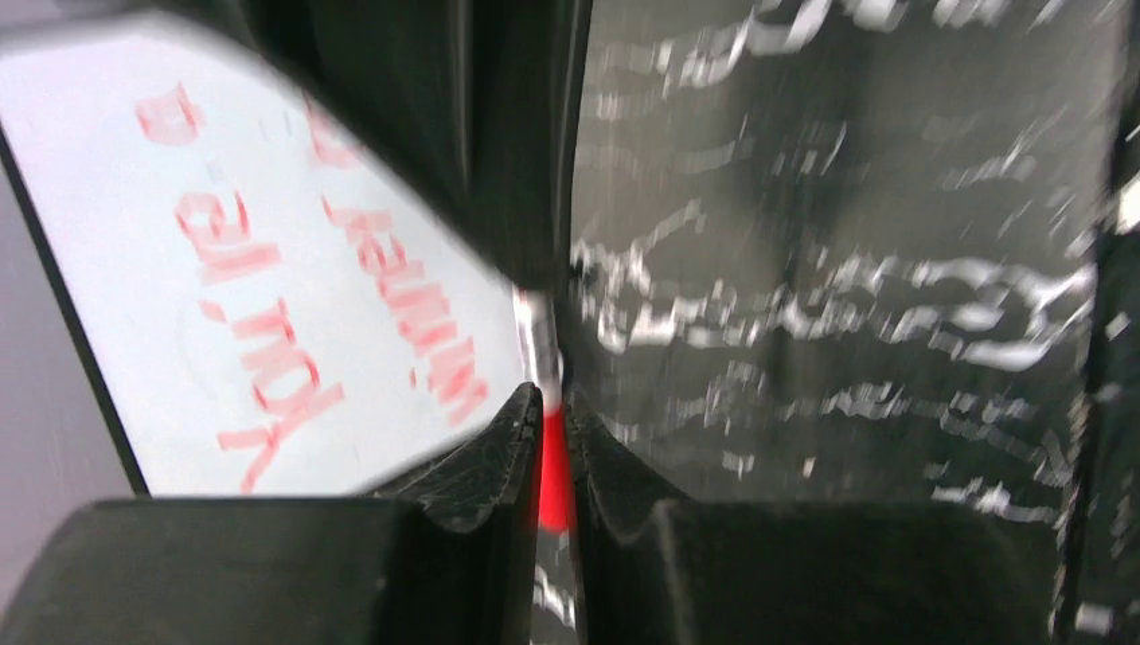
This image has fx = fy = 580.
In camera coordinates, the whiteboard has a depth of 11.4 in.
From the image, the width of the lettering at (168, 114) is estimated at 1.1 in.
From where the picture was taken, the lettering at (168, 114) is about 12.0 in away.
